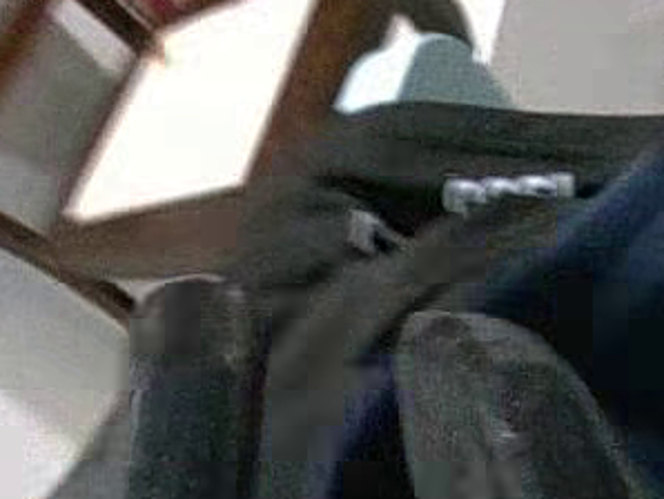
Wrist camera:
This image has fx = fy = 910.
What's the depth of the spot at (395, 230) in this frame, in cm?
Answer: 31.6
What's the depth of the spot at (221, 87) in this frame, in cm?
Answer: 97.9
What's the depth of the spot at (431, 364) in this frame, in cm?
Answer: 8.8
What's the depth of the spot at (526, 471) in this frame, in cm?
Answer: 6.8
